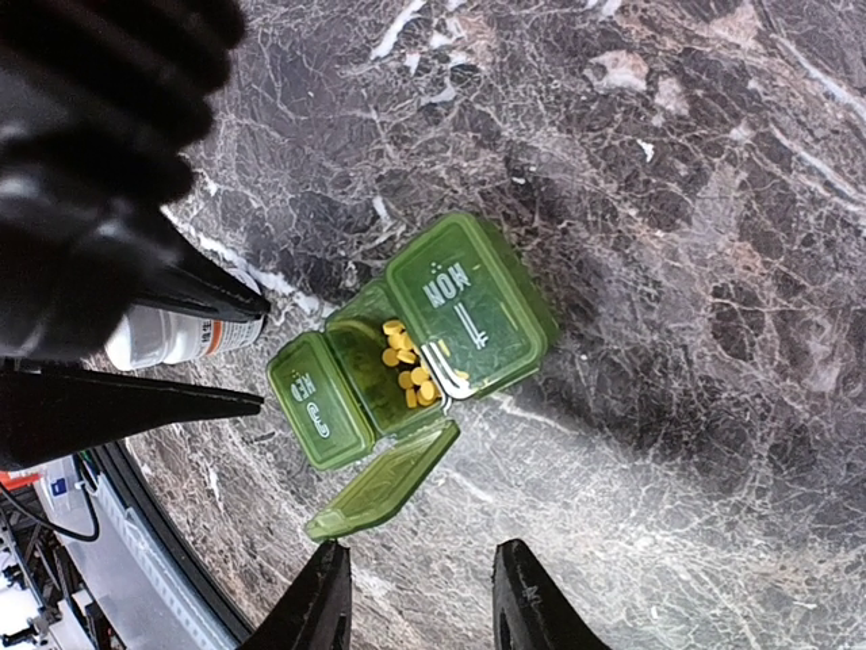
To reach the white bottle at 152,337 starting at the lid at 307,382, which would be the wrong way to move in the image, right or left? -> right
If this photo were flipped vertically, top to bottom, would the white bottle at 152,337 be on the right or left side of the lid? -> left
